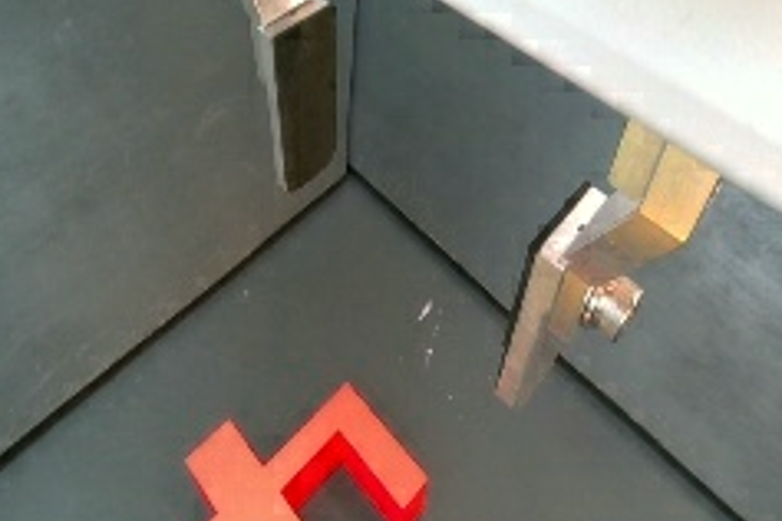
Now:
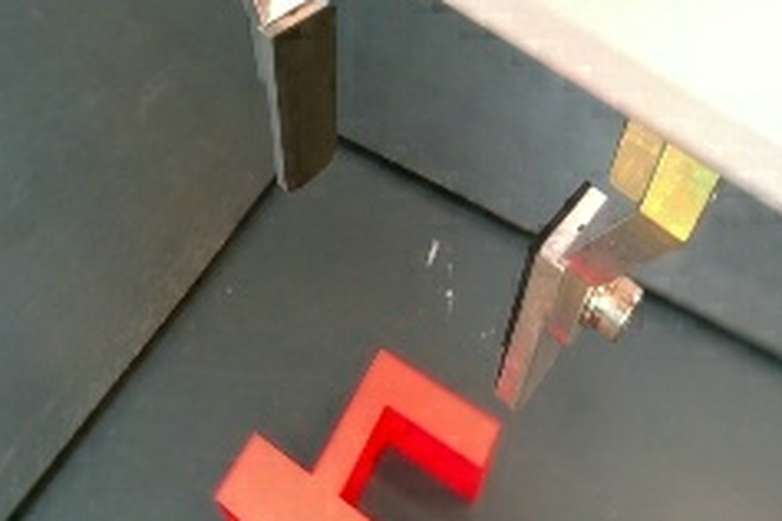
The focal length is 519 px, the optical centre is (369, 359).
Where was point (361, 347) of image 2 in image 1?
[341, 375]
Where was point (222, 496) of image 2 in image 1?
[190, 460]
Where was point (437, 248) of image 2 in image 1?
[430, 308]
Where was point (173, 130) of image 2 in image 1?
[223, 151]
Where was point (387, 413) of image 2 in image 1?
[337, 437]
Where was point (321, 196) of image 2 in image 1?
[342, 234]
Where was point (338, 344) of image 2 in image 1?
[323, 367]
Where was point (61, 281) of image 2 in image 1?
[110, 252]
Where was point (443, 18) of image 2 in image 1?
[470, 108]
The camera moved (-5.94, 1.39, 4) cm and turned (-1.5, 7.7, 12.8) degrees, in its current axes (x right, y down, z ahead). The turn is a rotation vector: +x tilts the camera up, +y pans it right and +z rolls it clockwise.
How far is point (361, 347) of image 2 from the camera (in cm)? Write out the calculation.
Same point in image 1: (341, 375)
Lens distortion: small
Without the rotation = (341, 375) rotated by (1.5, -7.7, -12.8) degrees = (274, 375)
Disparity in x = 274 - 361 = -87 px
Pixels from centre = 274 - 369 = -95 px
Depth = (focal length · move right - pixels from centre · move ahead) / disparity = (519 · (-5.94) - (-95) · 4) / (-87) = (-3082.86 - (-380)) / (-87) = -2702.86 / (-87) = 31.1 cm
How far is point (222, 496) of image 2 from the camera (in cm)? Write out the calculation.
Same point in image 1: (190, 460)
Lens distortion: small, but non-square pixels can throw off triangulation
Estimated depth ≈ 23.5 cm
